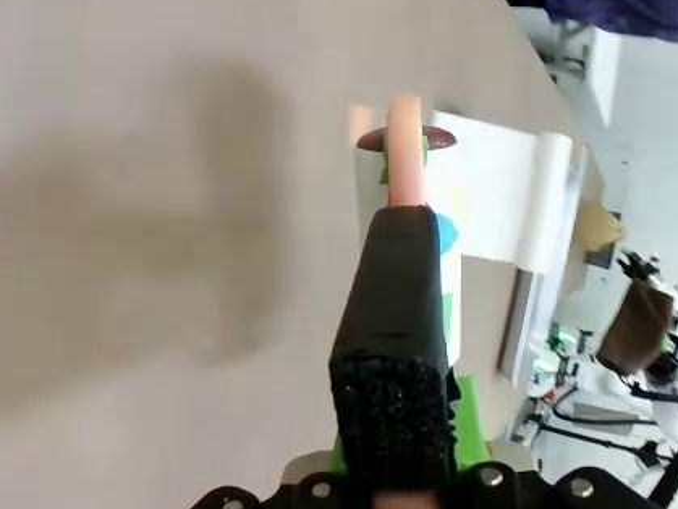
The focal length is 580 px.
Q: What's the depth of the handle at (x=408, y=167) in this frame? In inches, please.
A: 7 in.
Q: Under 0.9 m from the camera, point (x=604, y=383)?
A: No.
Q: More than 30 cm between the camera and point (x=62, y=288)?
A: No.
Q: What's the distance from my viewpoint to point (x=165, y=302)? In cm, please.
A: 23 cm.
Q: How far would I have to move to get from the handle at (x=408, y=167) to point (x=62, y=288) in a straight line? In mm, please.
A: 119 mm.
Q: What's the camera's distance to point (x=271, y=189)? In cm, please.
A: 27 cm.
